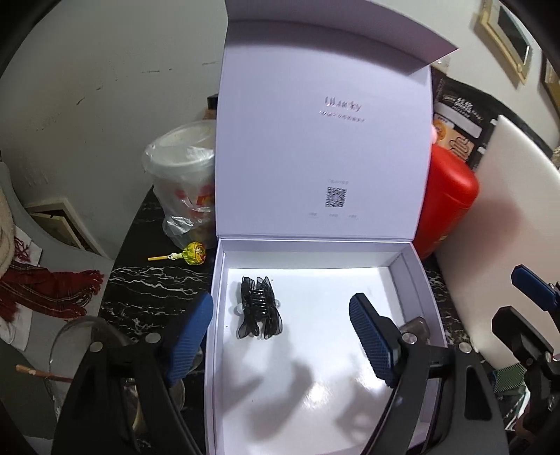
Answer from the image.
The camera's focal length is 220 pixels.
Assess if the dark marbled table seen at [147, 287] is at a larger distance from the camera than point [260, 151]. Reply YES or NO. YES
